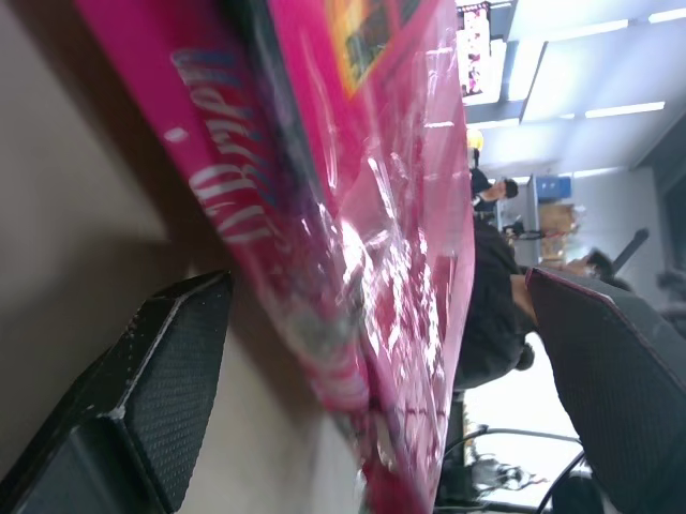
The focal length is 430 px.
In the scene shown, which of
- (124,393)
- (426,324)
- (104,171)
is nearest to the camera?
(124,393)

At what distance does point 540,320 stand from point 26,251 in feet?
0.341

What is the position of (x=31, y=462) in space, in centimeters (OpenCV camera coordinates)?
(-3.8, 2.5, 5.1)

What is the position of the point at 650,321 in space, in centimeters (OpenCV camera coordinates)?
(4.9, 1.0, 6.7)

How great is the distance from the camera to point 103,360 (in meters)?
0.062

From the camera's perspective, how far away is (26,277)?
66 mm

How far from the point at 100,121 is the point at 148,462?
0.061m

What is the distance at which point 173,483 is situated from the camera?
0.067m

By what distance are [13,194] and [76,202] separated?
10mm

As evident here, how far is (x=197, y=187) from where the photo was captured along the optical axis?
76mm

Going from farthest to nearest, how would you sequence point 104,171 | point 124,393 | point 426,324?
1. point 426,324
2. point 104,171
3. point 124,393

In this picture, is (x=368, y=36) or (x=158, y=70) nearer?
(x=158, y=70)

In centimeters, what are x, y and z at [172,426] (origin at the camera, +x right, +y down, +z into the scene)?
(-2.8, 2.8, 6.8)

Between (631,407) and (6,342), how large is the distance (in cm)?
9.8

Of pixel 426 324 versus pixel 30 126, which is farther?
pixel 426 324

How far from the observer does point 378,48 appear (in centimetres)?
10.4

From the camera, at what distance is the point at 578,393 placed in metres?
0.082

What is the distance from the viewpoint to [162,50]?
6.3 centimetres

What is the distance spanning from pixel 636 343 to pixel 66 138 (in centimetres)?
10.0

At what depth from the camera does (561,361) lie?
8.9 centimetres

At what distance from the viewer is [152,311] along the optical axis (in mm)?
71

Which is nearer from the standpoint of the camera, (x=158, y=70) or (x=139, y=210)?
(x=158, y=70)
